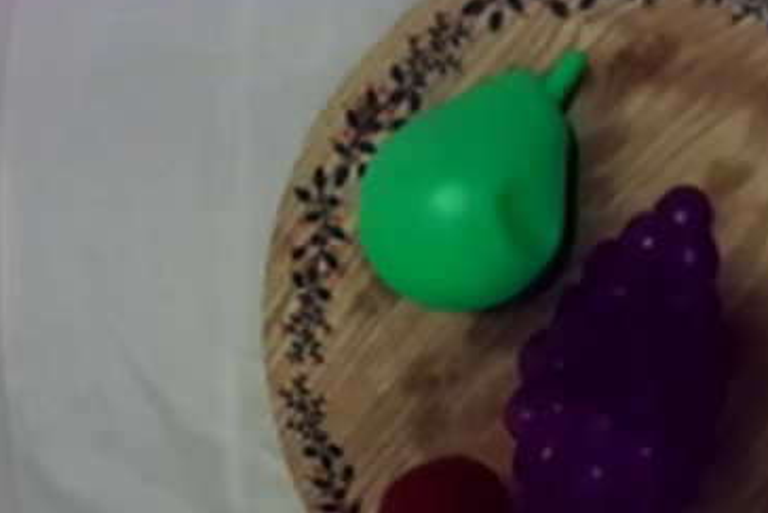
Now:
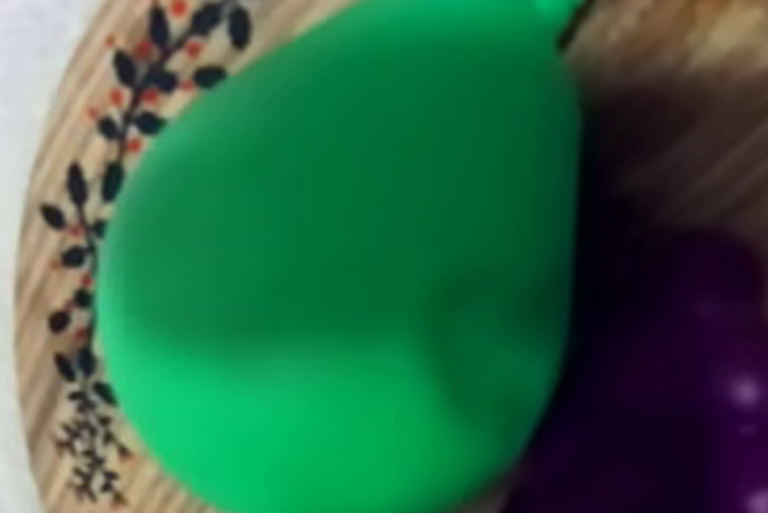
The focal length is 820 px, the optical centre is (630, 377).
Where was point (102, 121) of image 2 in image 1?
[337, 145]
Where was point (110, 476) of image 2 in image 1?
[316, 345]
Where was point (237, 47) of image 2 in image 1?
[414, 110]
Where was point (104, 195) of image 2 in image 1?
[336, 183]
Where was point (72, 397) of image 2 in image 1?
[300, 297]
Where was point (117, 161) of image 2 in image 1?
[345, 165]
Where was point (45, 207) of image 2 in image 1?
[298, 190]
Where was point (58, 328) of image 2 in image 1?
[297, 257]
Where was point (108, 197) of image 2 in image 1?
[339, 184]
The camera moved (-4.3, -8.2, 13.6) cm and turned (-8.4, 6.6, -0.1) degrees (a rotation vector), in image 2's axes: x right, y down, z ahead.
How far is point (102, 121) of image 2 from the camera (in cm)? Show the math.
Same point in image 1: (337, 145)
Lens distortion: too large to triangulate
Estimated depth ~ 13.0 cm
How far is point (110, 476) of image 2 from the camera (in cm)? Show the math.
Same point in image 1: (316, 345)
Lens distortion: too large to triangulate
Estimated depth ~ 16.3 cm
